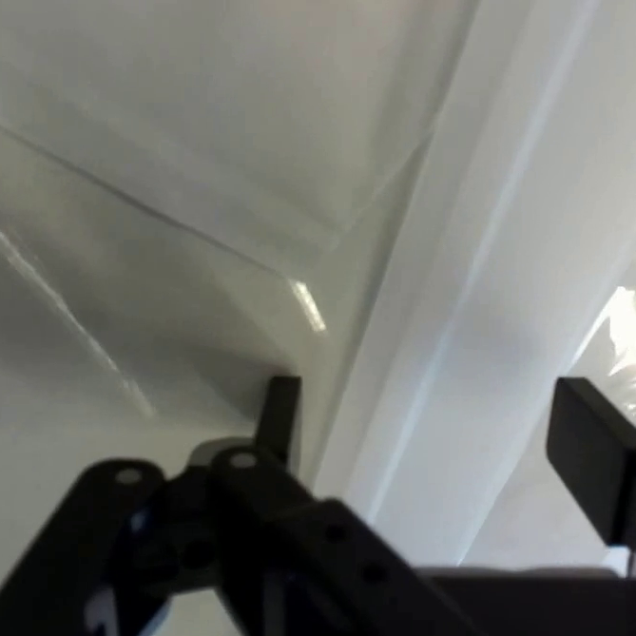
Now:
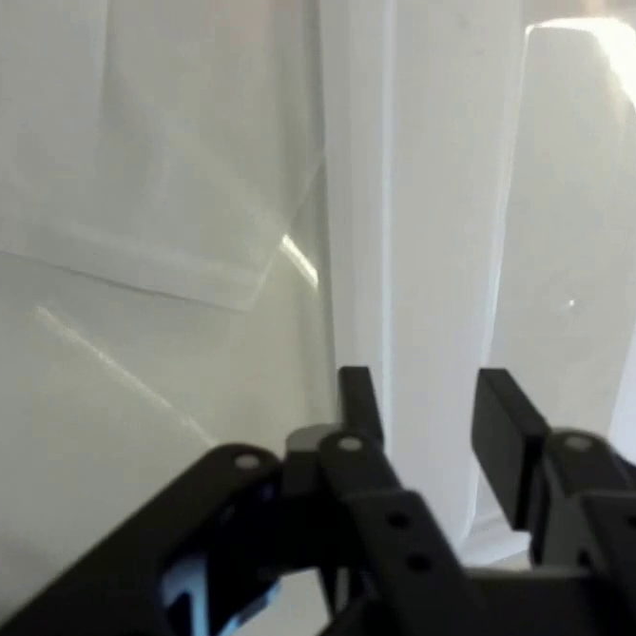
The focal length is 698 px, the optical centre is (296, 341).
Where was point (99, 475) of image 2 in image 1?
[25, 463]
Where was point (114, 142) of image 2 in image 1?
out of view
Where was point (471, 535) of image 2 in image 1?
hidden
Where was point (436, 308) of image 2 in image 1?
[522, 335]
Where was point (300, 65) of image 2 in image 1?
out of view
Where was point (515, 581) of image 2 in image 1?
on the gripper
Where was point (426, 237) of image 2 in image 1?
[544, 238]
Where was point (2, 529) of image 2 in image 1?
out of view
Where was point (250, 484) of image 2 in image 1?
on the gripper
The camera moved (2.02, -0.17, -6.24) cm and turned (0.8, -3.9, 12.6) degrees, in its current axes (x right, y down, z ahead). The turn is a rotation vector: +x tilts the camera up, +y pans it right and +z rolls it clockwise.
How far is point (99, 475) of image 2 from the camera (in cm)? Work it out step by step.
Same point in image 1: (25, 463)
Lens distortion: small
Corrected for the turn = (25, 463) rotated by (-0.8, 3.9, -12.6) degrees = (110, 520)
Shift in y = 520 - 475 = 45 px
Pixels from centre = 520 - 341 = 179 px
Depth = (focal length * move down - pixels from centre * move ahead) / shift = (698 * (-0.17) - 179 * (-6.24)) / 45 = (-118.66 - (-1116.96)) / 45 = 998.3 / 45 = 22.2 cm
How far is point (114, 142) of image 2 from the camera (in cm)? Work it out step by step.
Same point in image 1: out of view, so can't triangulate
Estimated depth: about 17.1 cm
